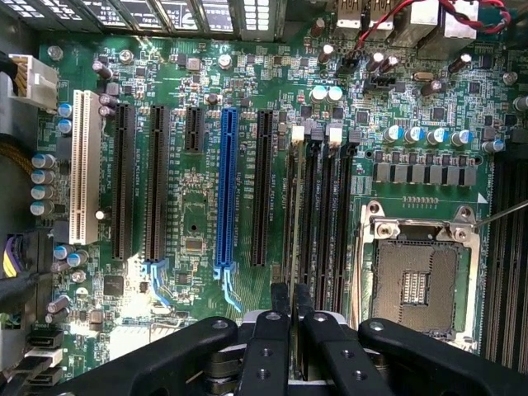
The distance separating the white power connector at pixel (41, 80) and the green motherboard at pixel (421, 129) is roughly 21 cm.
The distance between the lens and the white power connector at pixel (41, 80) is 17 cm.
